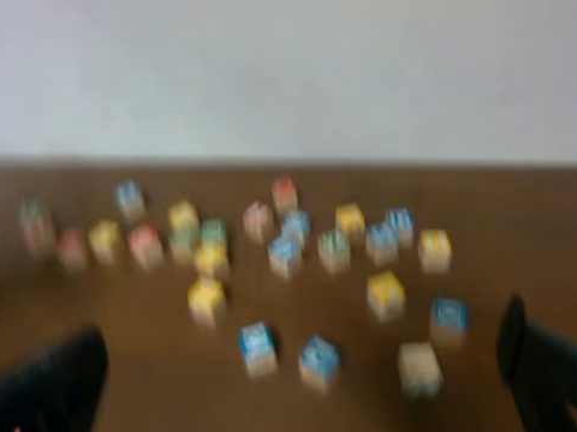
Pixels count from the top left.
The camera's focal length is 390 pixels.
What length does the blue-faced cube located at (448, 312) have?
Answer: approximately 5.1 centimetres
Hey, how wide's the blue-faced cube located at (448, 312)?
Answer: approximately 3.4 centimetres
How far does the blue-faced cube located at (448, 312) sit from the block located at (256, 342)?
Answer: approximately 20.1 centimetres
